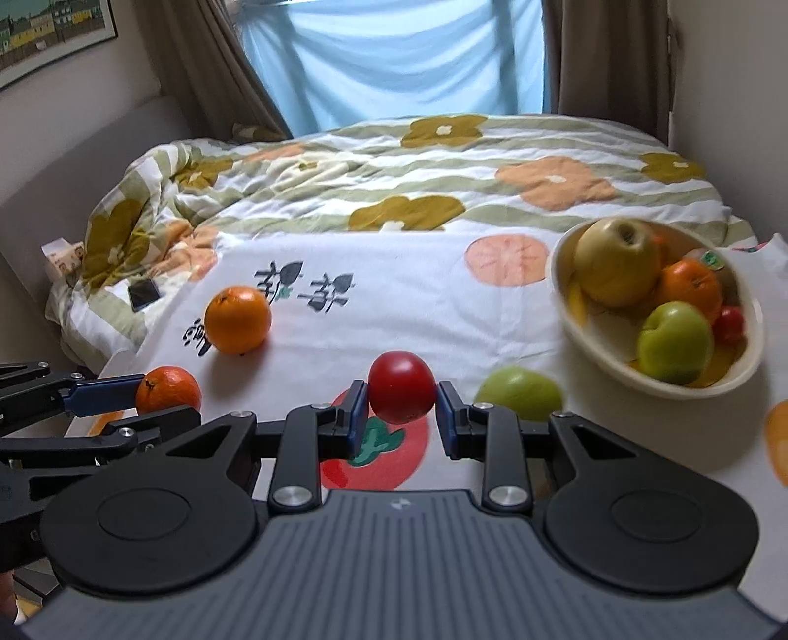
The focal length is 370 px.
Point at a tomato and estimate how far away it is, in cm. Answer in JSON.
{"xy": [402, 387], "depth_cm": 13.5}
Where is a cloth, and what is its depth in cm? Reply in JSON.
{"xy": [394, 315], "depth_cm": 30.9}
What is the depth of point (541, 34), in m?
1.134
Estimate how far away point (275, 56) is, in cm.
135.1
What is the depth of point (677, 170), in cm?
74.4
